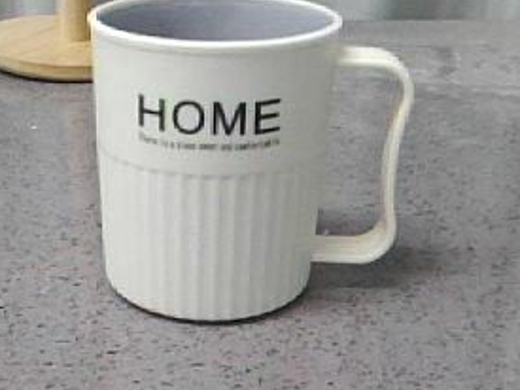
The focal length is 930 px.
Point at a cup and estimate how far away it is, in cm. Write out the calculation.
Pixel: (216, 156)
Opposite edges: (97, 162), (399, 146)
Span in pixels = √((399 − 97)² + (162 − 146)²) = 302 px
Physical span ≈ 10.3 cm
Distance from the camera = focal length × physical span / span in pixels = 930 × 10.3 / 302 = 31.7 cm
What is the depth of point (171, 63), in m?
0.278
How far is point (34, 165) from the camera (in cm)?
45.1
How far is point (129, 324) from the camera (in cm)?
31.8
